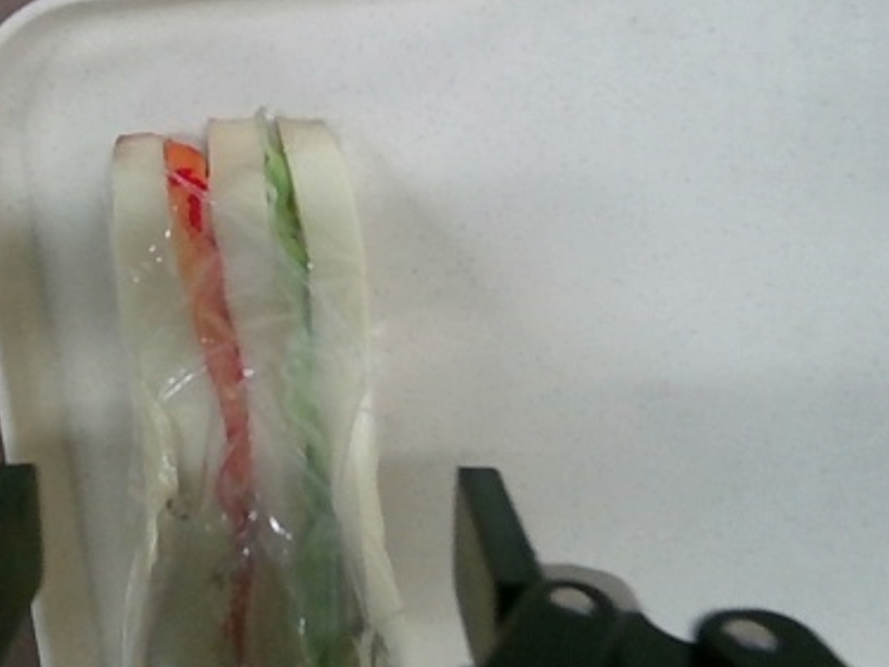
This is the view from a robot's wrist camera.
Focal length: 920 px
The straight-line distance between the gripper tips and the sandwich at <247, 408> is 17 mm.
